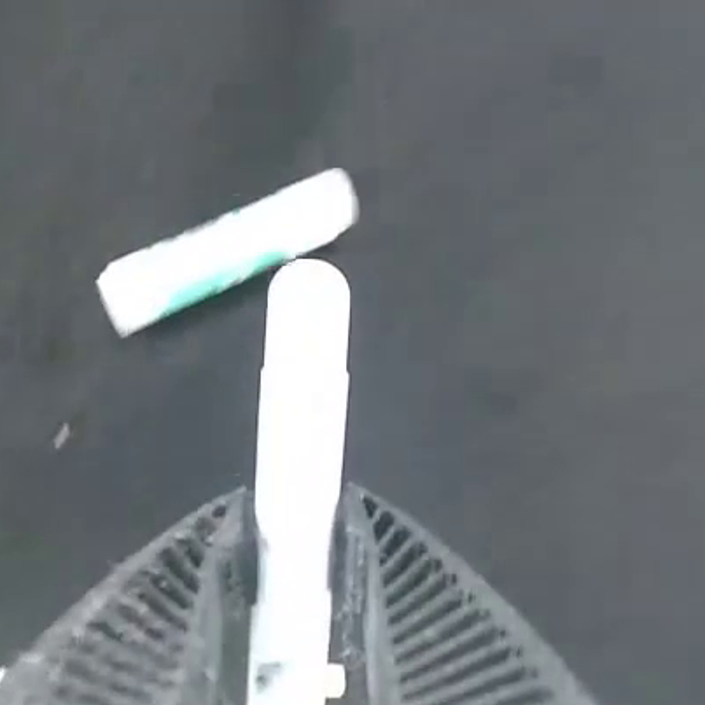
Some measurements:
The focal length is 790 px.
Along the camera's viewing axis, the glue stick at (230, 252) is 0.27 meters out.
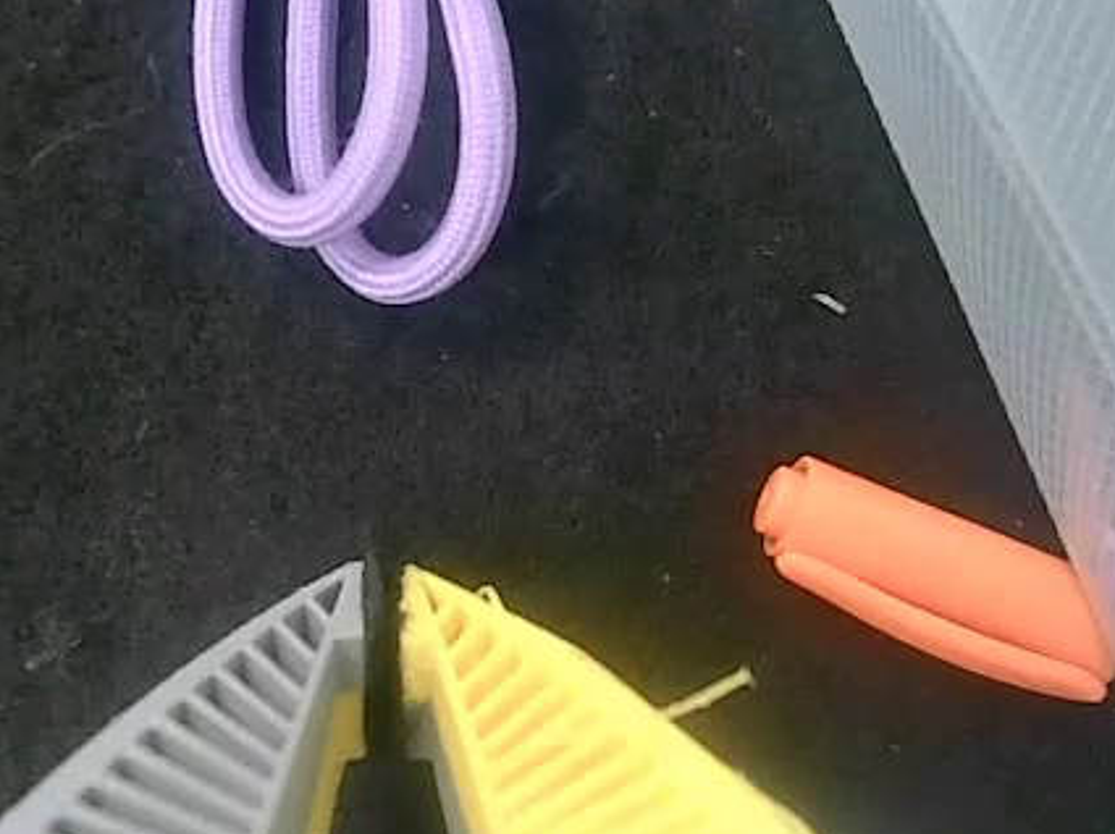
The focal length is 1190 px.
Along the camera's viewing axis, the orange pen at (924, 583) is 0.13 meters out.
